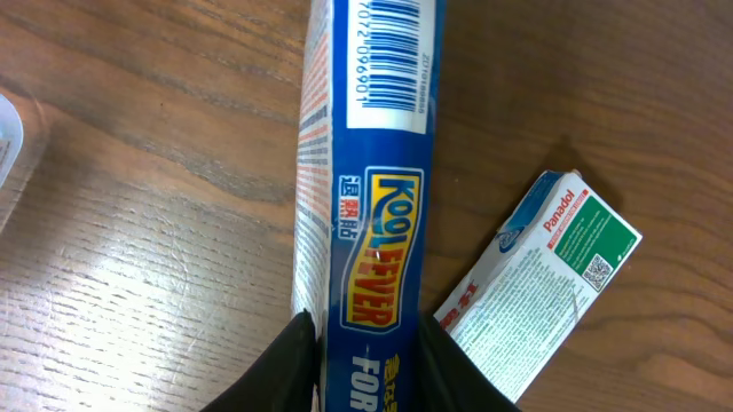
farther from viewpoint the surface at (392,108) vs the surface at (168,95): the surface at (168,95)
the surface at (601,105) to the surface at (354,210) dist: 18 centimetres
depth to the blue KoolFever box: 7 centimetres
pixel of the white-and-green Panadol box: (538,285)
